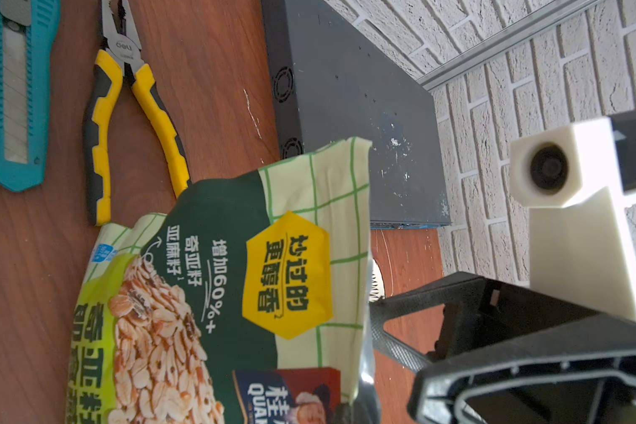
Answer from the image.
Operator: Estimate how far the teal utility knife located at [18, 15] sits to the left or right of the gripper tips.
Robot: 215 millimeters to the left.
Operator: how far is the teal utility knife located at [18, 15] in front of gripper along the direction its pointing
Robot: 165 millimeters.
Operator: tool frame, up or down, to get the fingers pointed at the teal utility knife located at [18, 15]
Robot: Up.
